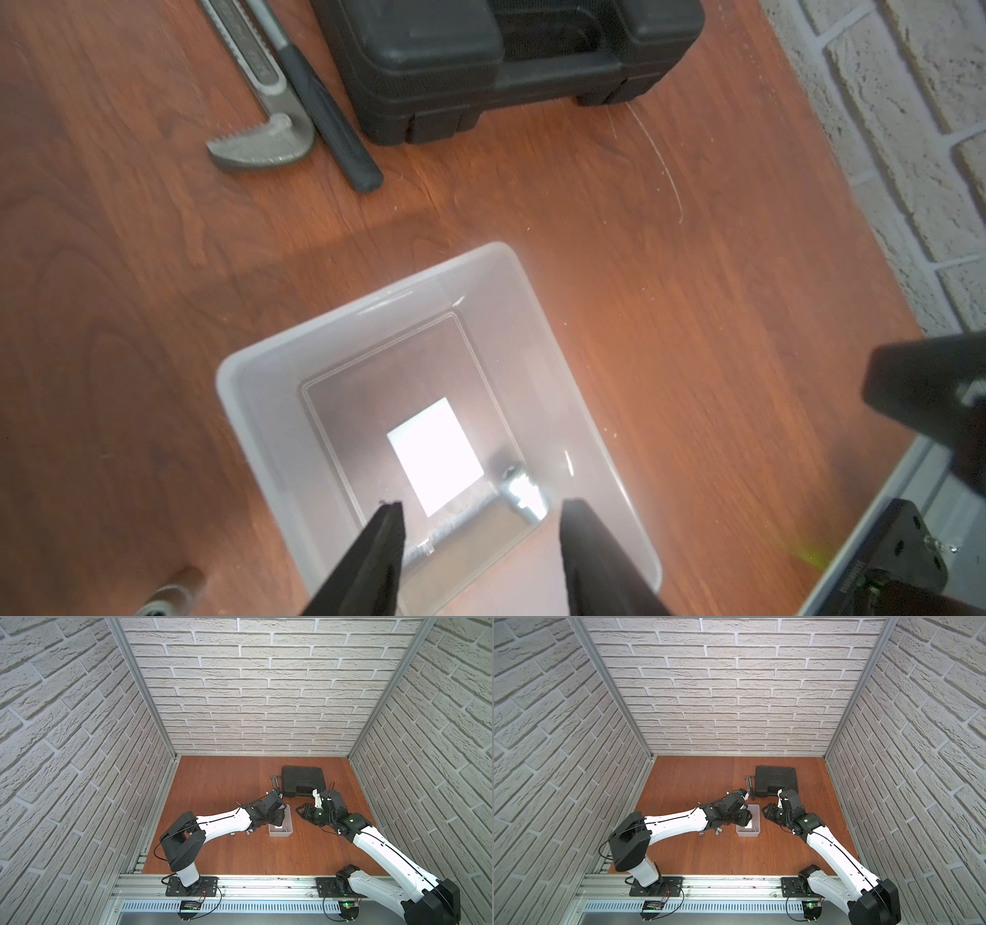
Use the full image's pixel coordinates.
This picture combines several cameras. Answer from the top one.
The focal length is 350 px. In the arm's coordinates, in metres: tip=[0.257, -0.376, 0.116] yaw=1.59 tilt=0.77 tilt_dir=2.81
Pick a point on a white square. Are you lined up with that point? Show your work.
White square: pixel (433, 454)
Going straight down, the gripper lands at: (428, 459)
Offset right in the picture ≈ 0.002 m
Offset up in the picture ≈ 0.003 m
Picture right, in the arm's axes = (cos(yaw), sin(yaw)) = (cos(1.59), sin(1.59)) = (-0.019, 1.000)
Picture up, in the arm's axes = (-sin(yaw), cos(yaw)) = (-1.000, -0.019)
Move = offset right * picture right + offset up * picture up = 0.002 * (-0.019, 1.000) + 0.003 * (-1.000, -0.019) = (-0.003, 0.002) m
New position = tip + move = (0.257, -0.376) + (-0.003, 0.002) = (0.254, -0.374) m
Distance to move = sqrt((-0.003)^2 + 0.002^2) = 0.004 m
Lined up (within 0.02 m)? 0.004 < 0.02, so yes
